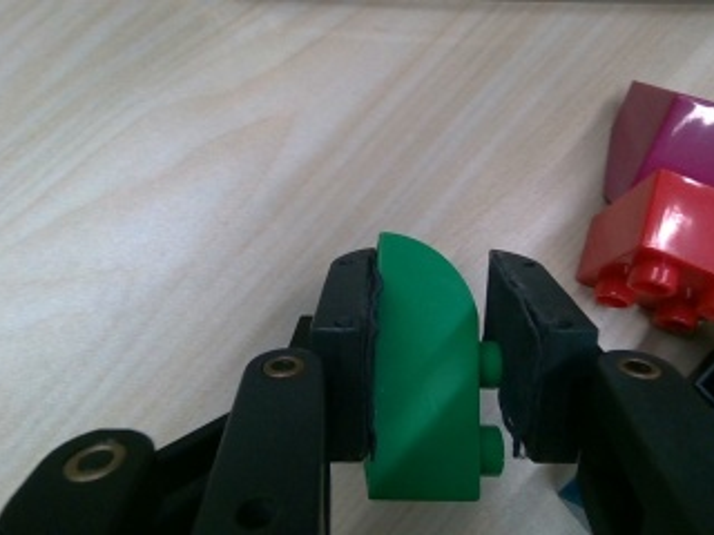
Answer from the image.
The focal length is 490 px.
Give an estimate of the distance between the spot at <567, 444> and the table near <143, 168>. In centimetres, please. 12.0 centimetres
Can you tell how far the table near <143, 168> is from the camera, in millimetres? 132 millimetres
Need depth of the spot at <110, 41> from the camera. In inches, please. 5.6 inches
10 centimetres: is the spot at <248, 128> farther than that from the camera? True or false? true
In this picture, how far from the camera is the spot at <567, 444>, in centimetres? 7.6 centimetres
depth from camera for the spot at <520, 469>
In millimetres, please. 112 millimetres
